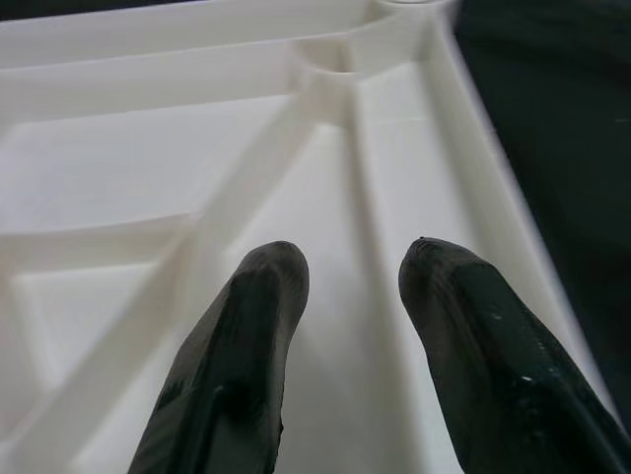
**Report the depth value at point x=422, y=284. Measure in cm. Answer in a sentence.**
Point x=422, y=284 has a depth from the camera of 8.4 cm.

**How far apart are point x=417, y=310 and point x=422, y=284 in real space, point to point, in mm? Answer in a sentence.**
A straight line from point x=417, y=310 to point x=422, y=284 would be 7 mm long.

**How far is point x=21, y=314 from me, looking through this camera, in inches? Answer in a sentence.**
The estimated depth of point x=21, y=314 from the camera is 5.6 in.

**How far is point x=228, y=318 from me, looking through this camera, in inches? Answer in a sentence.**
Looking through the camera, point x=228, y=318 is about 2.6 in away.

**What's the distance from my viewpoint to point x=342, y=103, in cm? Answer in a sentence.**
From where the picture was taken, point x=342, y=103 is about 18.2 cm away.

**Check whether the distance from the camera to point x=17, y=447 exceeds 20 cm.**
No

